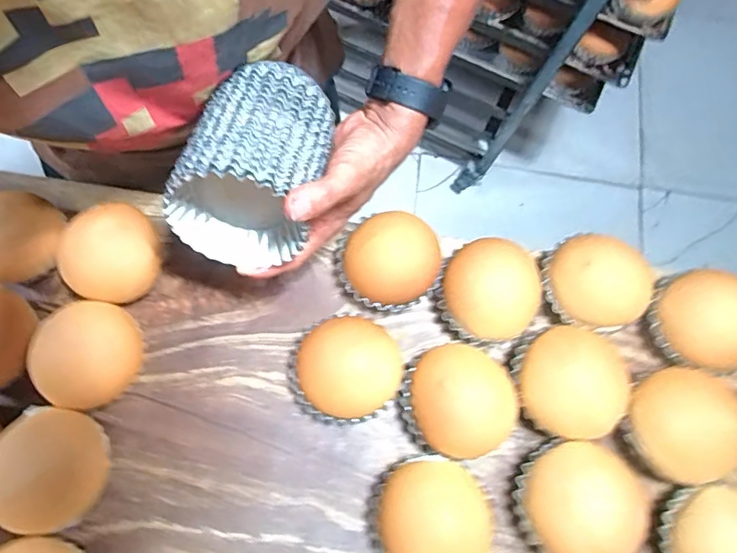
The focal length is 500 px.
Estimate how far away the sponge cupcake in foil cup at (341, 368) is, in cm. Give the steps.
Edges: (294, 368), (403, 368)
True span ≈ 10.0 cm
Span in the image = 403 - 294 = 109 px
Distance from the camera = focal length × true span / span in the image = 500 × 10.0 / 109 = 45.9 cm
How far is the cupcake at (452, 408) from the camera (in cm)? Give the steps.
Edges: (400, 401), (518, 401)
True span ≈ 10.6 cm
Span in the image = 518 - 400 = 118 px
Distance from the camera = focal length × true span / span in the image = 500 × 10.6 / 118 = 44.9 cm
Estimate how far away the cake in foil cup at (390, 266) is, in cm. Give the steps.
Edges: (339, 258), (443, 258)
True span ≈ 10.1 cm
Span in the image = 443 - 339 = 104 px
Distance from the camera = focal length × true span / span in the image = 500 × 10.1 / 104 = 48.6 cm
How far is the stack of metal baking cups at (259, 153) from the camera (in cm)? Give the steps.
Edges: (276, 60), (223, 264)
True span ≈ 16.4 cm
Span in the image = √((276 - 223)² + (264 - 60)²) = 211 px
Distance from the camera = focal length × true span / span in the image = 500 × 16.4 / 211 = 38.9 cm
